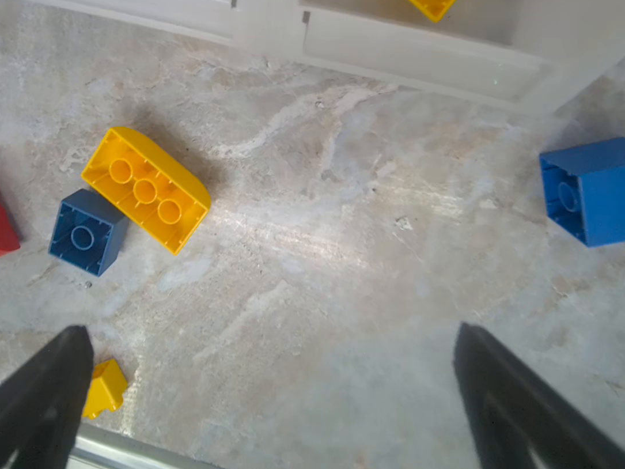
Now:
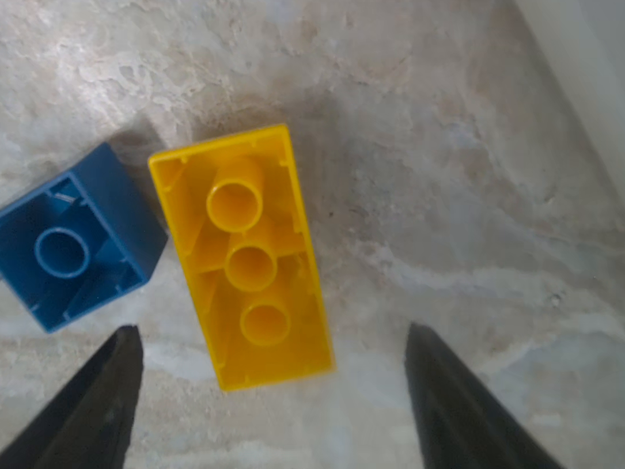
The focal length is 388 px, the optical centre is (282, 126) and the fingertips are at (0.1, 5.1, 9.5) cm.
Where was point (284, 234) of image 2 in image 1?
[150, 168]
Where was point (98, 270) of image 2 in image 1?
[105, 240]
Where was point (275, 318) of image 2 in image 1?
[173, 206]
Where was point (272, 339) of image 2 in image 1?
[177, 218]
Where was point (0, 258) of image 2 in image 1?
[64, 255]
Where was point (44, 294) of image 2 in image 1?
[86, 259]
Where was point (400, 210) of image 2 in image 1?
[212, 123]
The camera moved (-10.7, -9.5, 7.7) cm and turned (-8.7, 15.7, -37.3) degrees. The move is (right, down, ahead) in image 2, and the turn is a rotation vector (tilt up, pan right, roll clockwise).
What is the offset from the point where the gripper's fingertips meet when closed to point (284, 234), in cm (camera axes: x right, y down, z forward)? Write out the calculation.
Match in image 1: (150, 168)
Lens distortion: small
With the camera's turn undone = (150, 168) rotated by (8.7, -15.7, 37.3) degrees = (43, -26)
Parallax in y = -26 - 234 = -260 px
Pixels from centre = -26 - 126 = -152 px
Depth = (focal length * move down - pixels from centre * move ahead) / parallax = (388 * (-9.5) - (-152) * 7.7) / (-260) = (-3686 - (-1170.4)) / (-260) = -2515.6 / (-260) = 9.7 cm
Right of the camera: about 0.1 cm
Down from the camera: about 2.5 cm
From the fingertips = (right, down, depth) - fingertips = (0.1, 2.5, 9.7) - (0.1, 5.1, 9.5) = (0.0, -2.6, 0.2) cm
If I closed now, would that point be between the fingertips? no
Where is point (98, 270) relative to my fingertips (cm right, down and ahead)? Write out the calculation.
Match in image 1: (105, 240)
Lens distortion: small
With the camera's turn undone = (105, 240) rotated by (8.7, -15.7, 37.3) degrees = (-59, 7)
Parallax in y = 7 - 270 = -263 px
Pixels from centre = 7 - 126 = -119 px
Depth = (focal length * move down - pixels from centre * move ahead) / parallax = (388 * (-9.5) - (-119) * 7.7) / (-263) = (-3686 - (-916.3)) / (-263) = -2769.7 / (-263) = 10.5 cm
Right of the camera: about -5.0 cm
Down from the camera: about 3.6 cm
From the fingertips = (right, down, depth) - fingertips = (-5.0, 3.6, 10.5) - (0.1, 5.1, 9.5) = (-5.1, -1.5, 1.0) cm
If I closed now, would that point be between the fingertips? no
